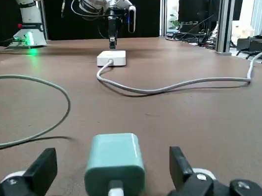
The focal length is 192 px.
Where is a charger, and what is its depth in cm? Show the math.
Location: (115, 160)
Edges: (87, 166), (143, 165)
Size in the image = sqrt((143 - 87)^2 + (166 - 165)^2) = 56 px
Actual size ≈ 4.0 cm
Distance = focal length * actual size / size in the image = 192 * 4.0 / 56 = 13.7 cm
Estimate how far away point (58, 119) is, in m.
0.256
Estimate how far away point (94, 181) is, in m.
0.131
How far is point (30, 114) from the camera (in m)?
0.272
